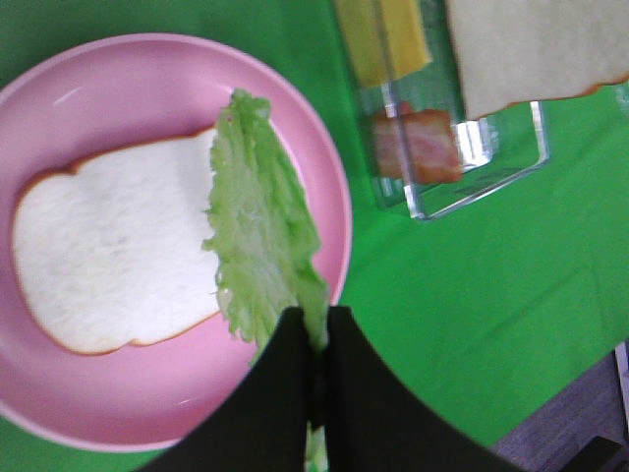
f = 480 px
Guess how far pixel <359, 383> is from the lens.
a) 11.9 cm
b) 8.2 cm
b
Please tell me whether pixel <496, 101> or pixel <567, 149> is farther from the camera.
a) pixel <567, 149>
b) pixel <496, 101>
a
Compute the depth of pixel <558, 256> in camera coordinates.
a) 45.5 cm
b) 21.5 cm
a
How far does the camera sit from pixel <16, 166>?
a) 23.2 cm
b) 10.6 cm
a
